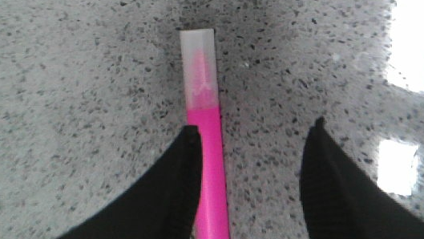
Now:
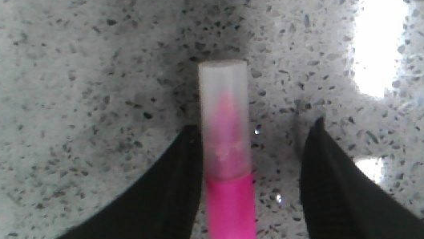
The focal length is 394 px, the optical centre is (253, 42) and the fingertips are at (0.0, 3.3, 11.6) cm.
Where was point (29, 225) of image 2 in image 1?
[67, 149]
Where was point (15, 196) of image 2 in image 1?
[58, 128]
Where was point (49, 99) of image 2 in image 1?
[82, 58]
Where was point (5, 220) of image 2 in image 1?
[50, 146]
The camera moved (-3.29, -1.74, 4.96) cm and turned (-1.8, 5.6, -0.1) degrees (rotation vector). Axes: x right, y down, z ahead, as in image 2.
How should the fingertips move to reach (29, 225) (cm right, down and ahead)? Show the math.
Same point in image 1: (67, 149)
Lens distortion: small
Corrected for the turn = (67, 149) rotated by (1.8, -5.6, 0.1) degrees = (19, 141)
Parallax in y = 141 - 225 = -84 px
Pixels from centre = 141 - 42 = 99 px
Depth = (focal length * move down - pixels from centre * move ahead) / parallax = (394 * (-1.74) - 99 * 4.96) / (-84) = (-685.56 - 491.04) / (-84) = -1176.6 / (-84) = 14.0 cm
Right of the camera = (x - centre x) * depth / focal length = (29 - 253) * 14.0 / 394 = -8.0 cm
Down from the camera = (y - centre y) * depth / focal length = (225 - 42) * 14.0 / 394 = 6.5 cm
From the fingertips = (right, down, depth) - fingertips = (-8.0, 6.5, 14.0) - (0.0, 3.3, 11.6) = (-8.0, 3.2, 2.4) cm
Between the fingers? no
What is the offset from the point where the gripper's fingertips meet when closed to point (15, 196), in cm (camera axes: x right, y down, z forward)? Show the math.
Same point in image 1: (58, 128)
Lens distortion: small
Corrected for the turn = (58, 128) rotated by (1.8, -5.6, 0.1) degrees = (9, 119)
Parallax in y = 119 - 196 = -77 px
Pixels from centre = 119 - 42 = 77 px
Depth = (focal length * move down - pixels from centre * move ahead) / parallax = (394 * (-1.74) - 77 * 4.96) / (-77) = (-685.56 - 381.92) / (-77) = -1067.48 / (-77) = 13.9 cm
Right of the camera = (x - centre x) * depth / focal length = (15 - 253) * 13.9 / 394 = -8.4 cm
Down from the camera = (y - centre y) * depth / focal length = (196 - 42) * 13.9 / 394 = 5.4 cm
From the fingertips = (right, down, depth) - fingertips = (-8.4, 5.4, 13.9) - (0.0, 3.3, 11.6) = (-8.4, 2.1, 2.3) cm
Between the fingers? no
